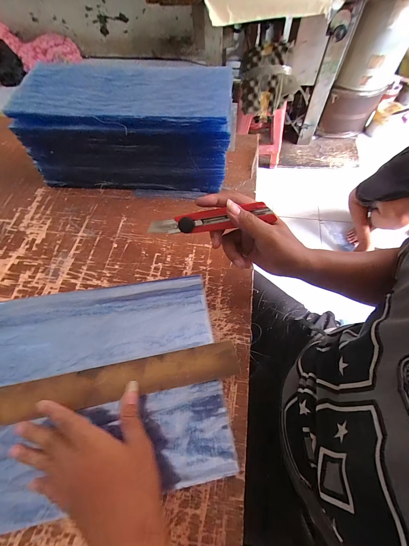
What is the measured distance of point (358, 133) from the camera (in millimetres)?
1916

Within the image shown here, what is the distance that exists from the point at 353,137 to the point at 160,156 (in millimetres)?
2142

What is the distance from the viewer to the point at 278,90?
1264 millimetres

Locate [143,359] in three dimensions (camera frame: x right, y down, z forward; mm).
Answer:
(-87, 124, 348)

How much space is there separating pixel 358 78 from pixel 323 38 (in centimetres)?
45.3

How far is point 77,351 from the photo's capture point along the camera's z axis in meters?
0.351

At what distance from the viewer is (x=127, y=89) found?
1.406 feet

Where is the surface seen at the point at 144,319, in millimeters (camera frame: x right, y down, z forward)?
(-93, 72, 376)

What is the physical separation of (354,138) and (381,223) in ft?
3.687

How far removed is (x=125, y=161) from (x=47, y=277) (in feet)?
0.835

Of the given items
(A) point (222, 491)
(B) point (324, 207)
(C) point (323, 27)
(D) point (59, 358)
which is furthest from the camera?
(B) point (324, 207)

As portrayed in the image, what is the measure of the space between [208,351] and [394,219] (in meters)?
1.238

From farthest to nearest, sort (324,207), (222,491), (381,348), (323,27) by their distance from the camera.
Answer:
1. (324,207)
2. (323,27)
3. (222,491)
4. (381,348)

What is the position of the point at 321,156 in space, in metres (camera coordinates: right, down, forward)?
(0.901, -0.896, 1.868)

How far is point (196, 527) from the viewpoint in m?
0.278

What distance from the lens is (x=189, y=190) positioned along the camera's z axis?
1.662ft

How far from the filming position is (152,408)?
1.057 feet

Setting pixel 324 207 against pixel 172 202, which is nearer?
pixel 172 202

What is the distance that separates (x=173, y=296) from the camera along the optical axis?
1.277ft

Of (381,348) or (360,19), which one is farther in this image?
(360,19)

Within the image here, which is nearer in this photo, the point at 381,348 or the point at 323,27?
the point at 381,348

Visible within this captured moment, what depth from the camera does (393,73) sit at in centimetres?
169.5

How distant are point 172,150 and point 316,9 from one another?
128.0 centimetres
